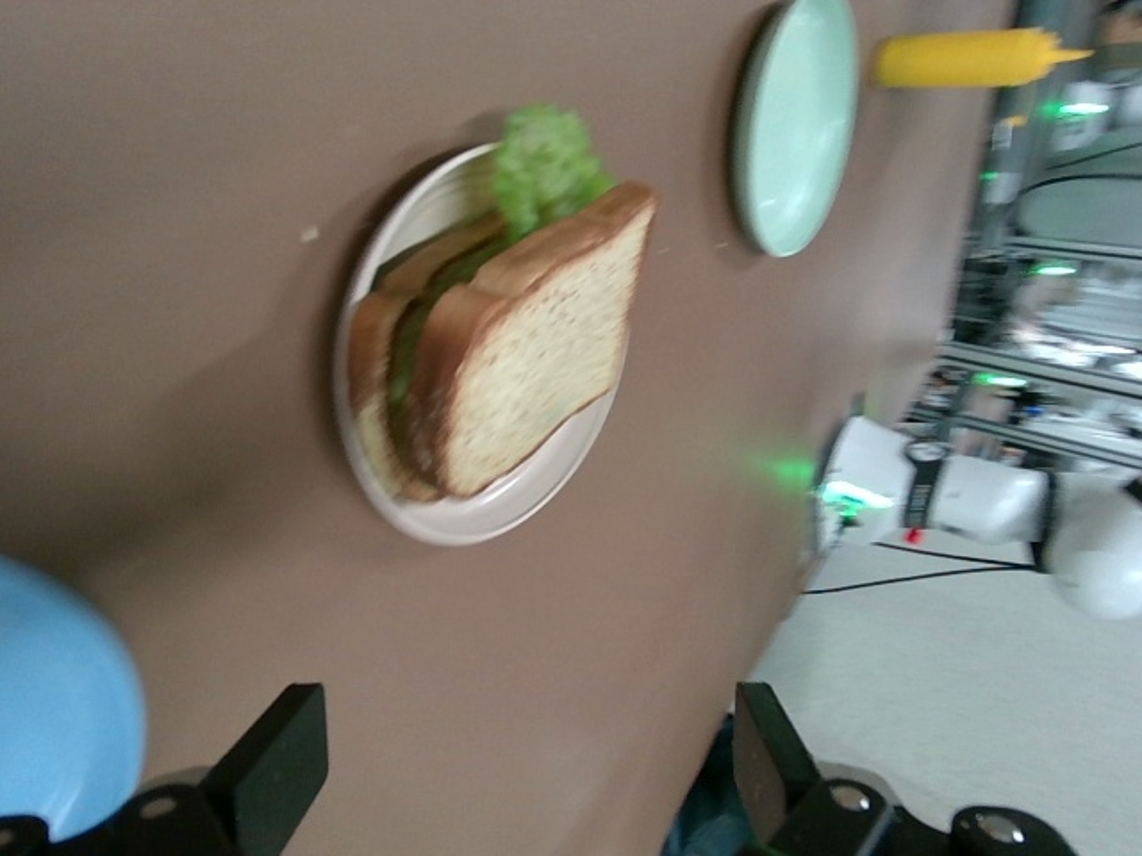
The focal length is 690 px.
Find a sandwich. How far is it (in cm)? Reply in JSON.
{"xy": [489, 330], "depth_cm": 24.6}
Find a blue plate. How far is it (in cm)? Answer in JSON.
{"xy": [74, 721], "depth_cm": 23.6}
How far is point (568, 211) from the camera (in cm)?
31.6
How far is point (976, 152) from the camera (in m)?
1.32
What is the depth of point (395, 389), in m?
0.27
